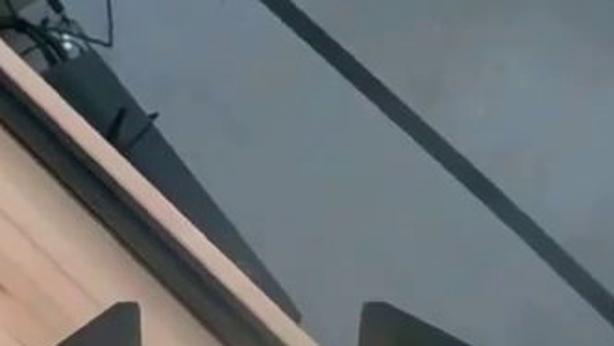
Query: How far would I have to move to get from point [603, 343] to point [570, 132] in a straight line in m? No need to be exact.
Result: 0.6m
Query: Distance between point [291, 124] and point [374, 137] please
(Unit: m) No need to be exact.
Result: Just about 0.2m.
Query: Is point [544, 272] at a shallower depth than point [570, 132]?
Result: Yep
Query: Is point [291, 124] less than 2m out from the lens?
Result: Yep
